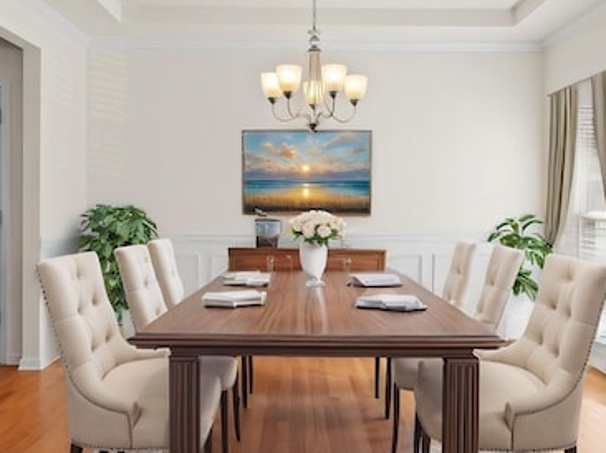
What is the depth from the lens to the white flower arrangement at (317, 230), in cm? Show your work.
Opposite edges: (289, 225), (344, 230)
Real span parallel to the image plane ≈ 28.8 cm
Apparent span = sqrt((344 - 289)^2 + (230 - 225)^2) = 55 px
Focal length ≈ 610 px
Depth = focal length * real span / apparent span = 610 * 28.8 / 55 = 319.4 cm
